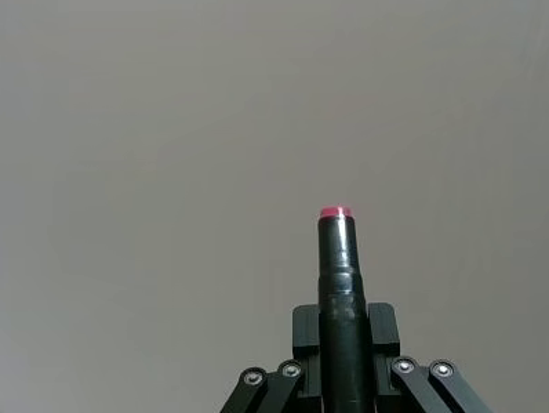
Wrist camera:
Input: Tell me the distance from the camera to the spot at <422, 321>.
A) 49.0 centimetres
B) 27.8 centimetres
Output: B
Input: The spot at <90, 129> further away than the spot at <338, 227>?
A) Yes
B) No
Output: A
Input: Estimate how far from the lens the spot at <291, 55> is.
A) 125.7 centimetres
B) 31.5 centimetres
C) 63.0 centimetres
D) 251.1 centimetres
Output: B
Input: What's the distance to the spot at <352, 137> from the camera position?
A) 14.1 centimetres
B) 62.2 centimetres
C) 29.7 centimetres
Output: C
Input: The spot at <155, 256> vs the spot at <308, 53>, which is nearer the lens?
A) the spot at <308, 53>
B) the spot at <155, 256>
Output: A
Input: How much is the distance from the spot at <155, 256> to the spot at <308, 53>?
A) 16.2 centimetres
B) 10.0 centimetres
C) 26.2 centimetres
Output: A
